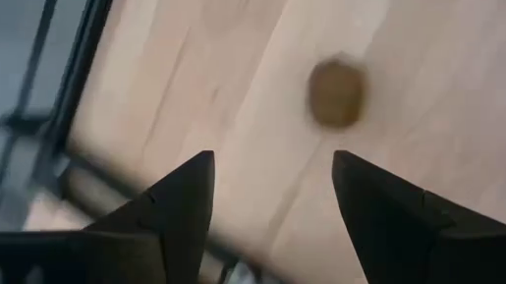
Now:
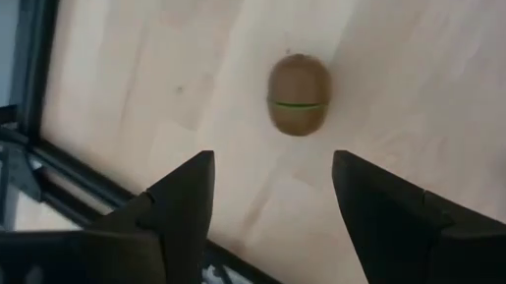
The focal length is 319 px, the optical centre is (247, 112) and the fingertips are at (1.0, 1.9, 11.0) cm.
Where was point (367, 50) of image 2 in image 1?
[395, 56]
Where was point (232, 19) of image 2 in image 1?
[270, 30]
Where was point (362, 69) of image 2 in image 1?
[390, 73]
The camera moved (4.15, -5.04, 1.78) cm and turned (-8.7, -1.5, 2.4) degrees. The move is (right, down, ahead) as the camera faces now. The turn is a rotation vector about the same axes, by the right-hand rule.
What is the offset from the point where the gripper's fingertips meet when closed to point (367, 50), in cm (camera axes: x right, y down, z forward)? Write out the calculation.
Same point in image 1: (395, 56)
Lens distortion: small
With the camera's turn undone = (395, 56) rotated by (8.7, 1.5, -2.4) degrees = (408, -4)
Shift in y = -4 - 50 = -54 px
Pixels from centre = -4 - 112 = -116 px
Depth = (focal length × move down - pixels from centre × move ahead) / shift = (319 × (-5.04) - (-116) × 1.78) / (-54) = (-1607.76 - (-206.48)) / (-54) = -1401.28 / (-54) = 25.9 cm
Right of the camera ≈ 9.9 cm
Down from the camera ≈ -5.0 cm
From the fingertips = (right, down, depth) - fingertips = (9.9, -5.0, 25.9) - (1.0, 1.9, 11.0) = (8.9, -6.9, 14.9) cm
Between the fingers? no
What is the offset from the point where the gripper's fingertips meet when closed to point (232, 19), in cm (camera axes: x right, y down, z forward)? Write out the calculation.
Same point in image 1: (270, 30)
Lens distortion: small
With the camera's turn undone = (270, 30) rotated by (8.7, 1.5, -2.4) degrees = (275, -26)
Shift in y = -26 - 19 = -45 px
Pixels from centre = -26 - 112 = -138 px
Depth = (focal length × move down - pixels from centre × move ahead) / shift = (319 × (-5.04) - (-138) × 1.78) / (-45) = (-1607.76 - (-245.64)) / (-45) = -1362.12 / (-45) = 30.3 cm
Right of the camera = (x - centre x) × depth / focal length = (232 - 247) × 30.3 / 319 = -1.4 cm
Down from the camera = (y - centre y) × depth / focal length = (19 - 112) × 30.3 / 319 = -8.8 cm
From the fingertips = (right, down, depth) - fingertips = (-1.4, -8.8, 30.3) - (1.0, 1.9, 11.0) = (-2.4, -10.7, 19.3) cm
Between the fingers? no
